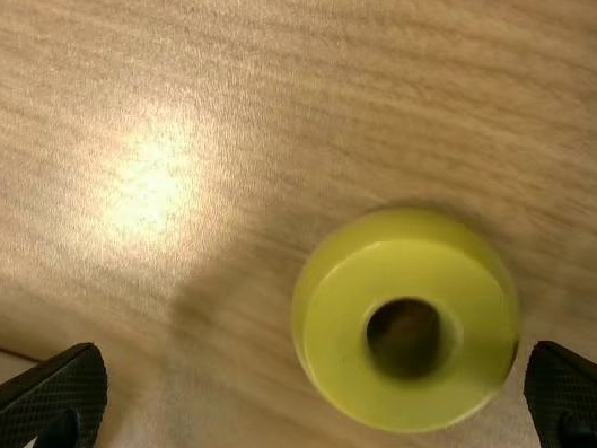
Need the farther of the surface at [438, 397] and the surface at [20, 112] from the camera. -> surface at [20, 112]
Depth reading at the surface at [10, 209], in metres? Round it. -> 0.12
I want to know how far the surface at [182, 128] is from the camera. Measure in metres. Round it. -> 0.11
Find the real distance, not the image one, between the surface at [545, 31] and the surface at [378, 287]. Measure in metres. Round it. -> 0.07
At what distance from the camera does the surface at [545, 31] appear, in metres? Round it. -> 0.09
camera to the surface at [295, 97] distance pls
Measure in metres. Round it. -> 0.10
